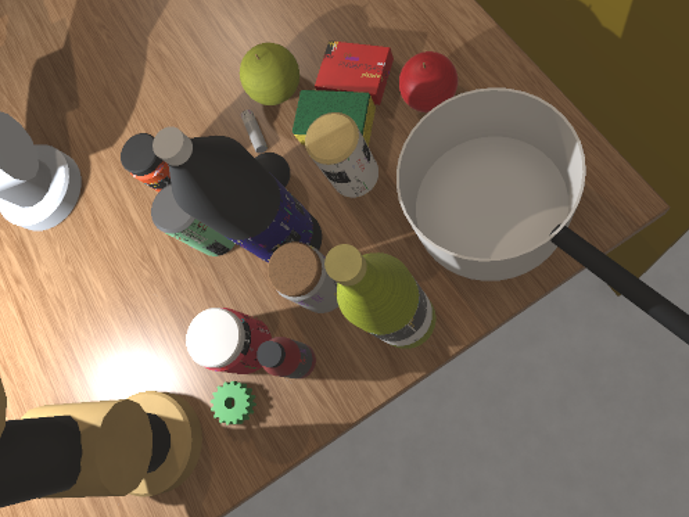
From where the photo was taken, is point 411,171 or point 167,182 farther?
point 167,182

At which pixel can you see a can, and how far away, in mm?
[341, 154], 677 mm

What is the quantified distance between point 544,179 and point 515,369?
3.037ft

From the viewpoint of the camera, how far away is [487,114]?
70.6 centimetres

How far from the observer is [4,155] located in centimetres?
78.6

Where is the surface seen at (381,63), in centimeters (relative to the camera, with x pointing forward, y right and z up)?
(79.9, 5.1, 26.6)

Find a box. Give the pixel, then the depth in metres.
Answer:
(355, 68), 0.808 metres

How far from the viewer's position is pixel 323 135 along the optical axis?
2.262ft

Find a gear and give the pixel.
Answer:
(225, 402)

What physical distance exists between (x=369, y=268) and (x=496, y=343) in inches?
46.51

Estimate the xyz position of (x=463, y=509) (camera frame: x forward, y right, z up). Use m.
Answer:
(1.490, 0.308, -0.648)

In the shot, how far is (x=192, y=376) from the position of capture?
2.598ft

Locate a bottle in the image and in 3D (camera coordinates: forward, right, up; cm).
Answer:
[233, 193], at (56.3, -10.6, 6.2)

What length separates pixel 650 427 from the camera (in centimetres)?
142.4

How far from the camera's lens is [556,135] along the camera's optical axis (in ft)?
2.19

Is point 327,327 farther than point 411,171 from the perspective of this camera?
Yes

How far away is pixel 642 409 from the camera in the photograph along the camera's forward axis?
1.44 m

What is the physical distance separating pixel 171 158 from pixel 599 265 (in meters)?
0.42

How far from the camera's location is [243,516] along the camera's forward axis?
1634 mm

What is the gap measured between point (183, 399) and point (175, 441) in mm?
60

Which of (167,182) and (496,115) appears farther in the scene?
(167,182)
